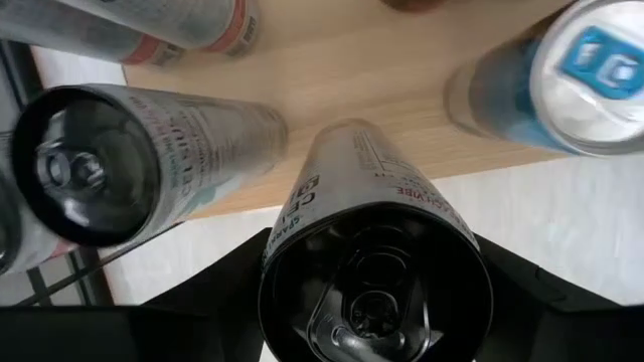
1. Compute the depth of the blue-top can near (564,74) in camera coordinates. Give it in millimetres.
105mm
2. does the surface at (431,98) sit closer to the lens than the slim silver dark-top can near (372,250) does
nope
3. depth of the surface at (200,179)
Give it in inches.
4.9in
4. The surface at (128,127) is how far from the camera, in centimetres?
10.5cm
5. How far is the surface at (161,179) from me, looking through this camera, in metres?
0.103m
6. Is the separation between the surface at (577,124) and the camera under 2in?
nope
